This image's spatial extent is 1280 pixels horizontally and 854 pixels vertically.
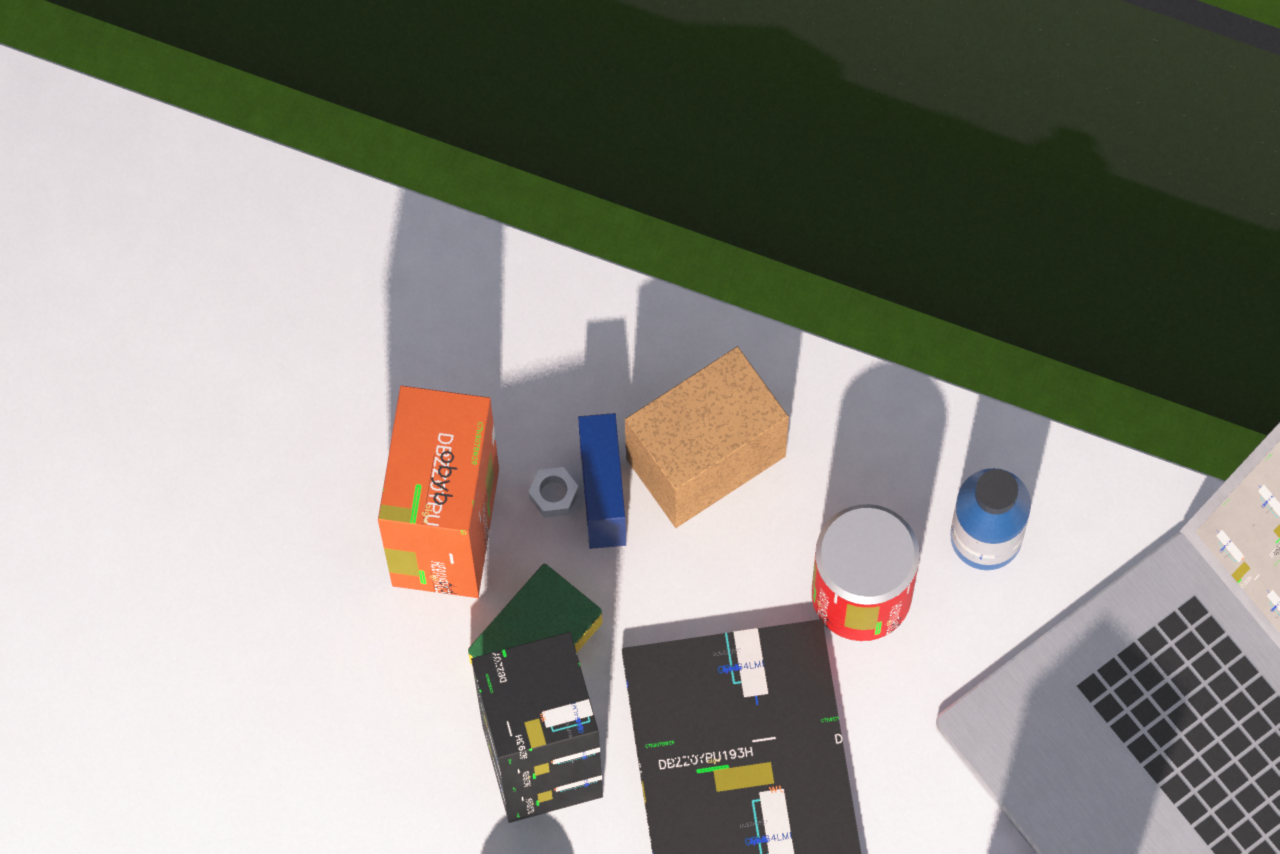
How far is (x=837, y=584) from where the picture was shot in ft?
10.551

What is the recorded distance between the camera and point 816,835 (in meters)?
3.257

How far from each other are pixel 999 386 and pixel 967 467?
753mm

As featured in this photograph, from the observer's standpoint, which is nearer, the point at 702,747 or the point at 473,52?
the point at 702,747

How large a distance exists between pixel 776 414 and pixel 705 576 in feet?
0.475

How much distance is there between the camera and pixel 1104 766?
3.275m

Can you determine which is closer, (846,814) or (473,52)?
(846,814)

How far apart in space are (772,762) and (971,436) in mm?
293

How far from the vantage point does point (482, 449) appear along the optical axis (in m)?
3.188

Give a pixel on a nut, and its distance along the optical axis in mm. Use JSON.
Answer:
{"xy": [546, 479], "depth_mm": 3344}

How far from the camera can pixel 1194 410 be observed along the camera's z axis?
4094 millimetres

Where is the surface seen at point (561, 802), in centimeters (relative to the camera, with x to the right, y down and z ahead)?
(-5.6, 27.0, 326.1)

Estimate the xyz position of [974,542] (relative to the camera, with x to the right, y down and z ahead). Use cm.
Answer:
(24.1, 8.3, 327.5)

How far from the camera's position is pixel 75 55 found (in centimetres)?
420.8

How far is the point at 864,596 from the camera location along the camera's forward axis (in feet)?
10.542

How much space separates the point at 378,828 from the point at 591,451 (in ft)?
1.026

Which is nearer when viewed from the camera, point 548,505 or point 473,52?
point 548,505

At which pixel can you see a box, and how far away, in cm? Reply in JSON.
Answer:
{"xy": [539, 726], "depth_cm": 309.5}

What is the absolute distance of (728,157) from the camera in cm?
394.1
